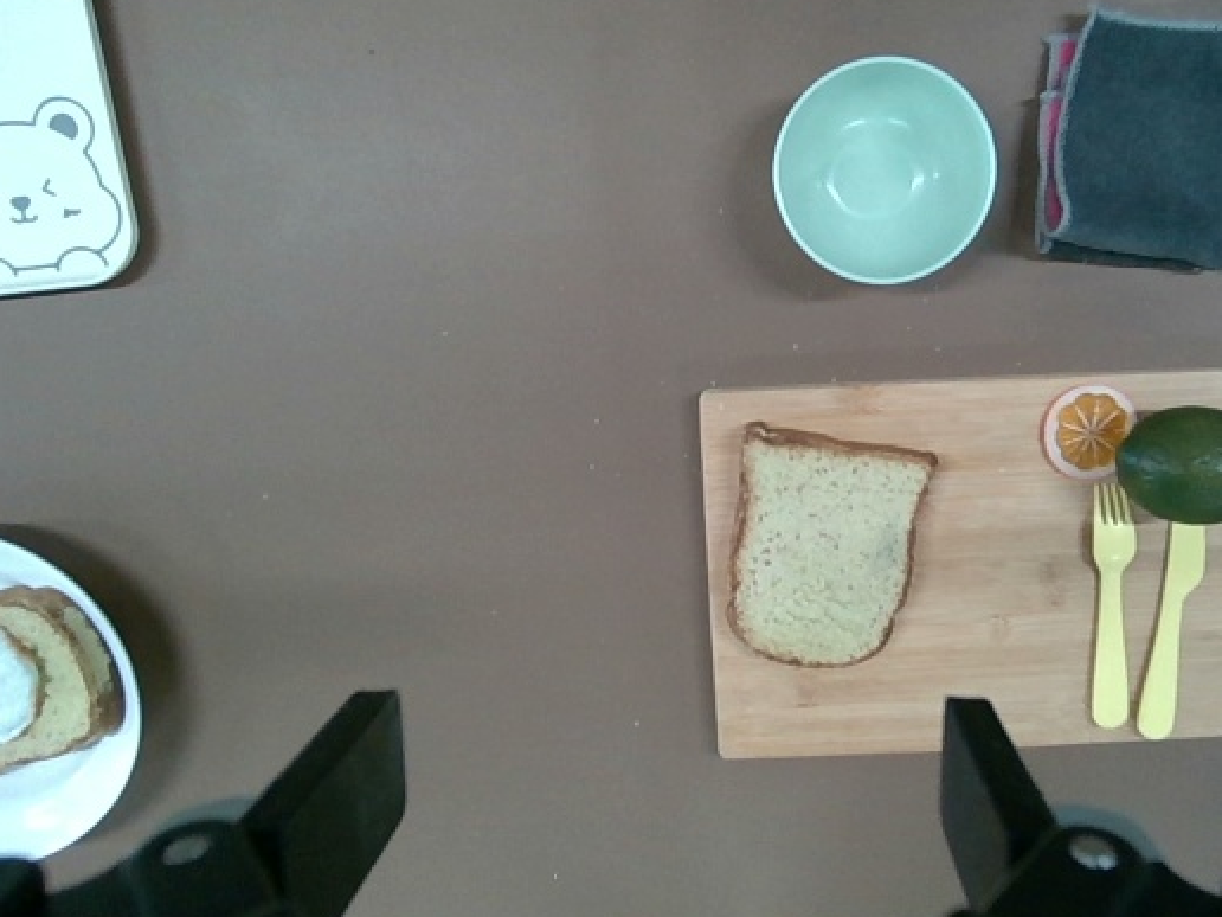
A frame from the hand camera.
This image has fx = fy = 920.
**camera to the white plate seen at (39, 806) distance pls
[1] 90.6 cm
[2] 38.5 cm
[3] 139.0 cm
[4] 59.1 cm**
[4] 59.1 cm

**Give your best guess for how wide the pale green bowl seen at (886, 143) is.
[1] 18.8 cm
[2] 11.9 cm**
[2] 11.9 cm

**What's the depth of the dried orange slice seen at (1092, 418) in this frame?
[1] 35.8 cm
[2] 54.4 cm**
[2] 54.4 cm

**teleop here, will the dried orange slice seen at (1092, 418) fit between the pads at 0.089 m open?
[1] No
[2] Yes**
[2] Yes

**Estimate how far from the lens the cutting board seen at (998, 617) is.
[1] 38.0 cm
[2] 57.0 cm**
[2] 57.0 cm

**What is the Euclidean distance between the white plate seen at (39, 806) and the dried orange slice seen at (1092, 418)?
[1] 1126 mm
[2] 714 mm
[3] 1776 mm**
[2] 714 mm

